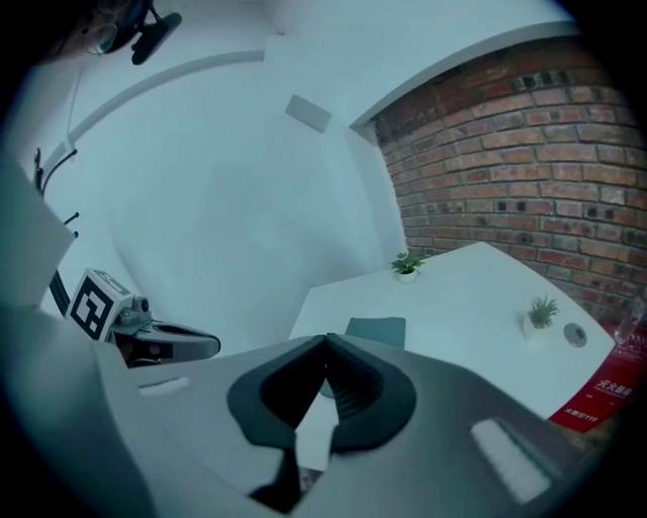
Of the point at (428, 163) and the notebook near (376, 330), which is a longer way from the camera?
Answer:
the point at (428, 163)
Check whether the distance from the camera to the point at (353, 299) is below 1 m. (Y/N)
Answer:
Y
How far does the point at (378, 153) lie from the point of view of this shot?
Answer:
0.705 m
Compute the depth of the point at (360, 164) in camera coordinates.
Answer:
0.678 m
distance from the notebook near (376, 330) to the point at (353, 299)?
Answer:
0.165 m
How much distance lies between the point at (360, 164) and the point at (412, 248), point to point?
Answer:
0.561 m
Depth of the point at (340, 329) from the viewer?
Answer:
0.412 m
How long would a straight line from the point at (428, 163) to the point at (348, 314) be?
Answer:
0.724 m
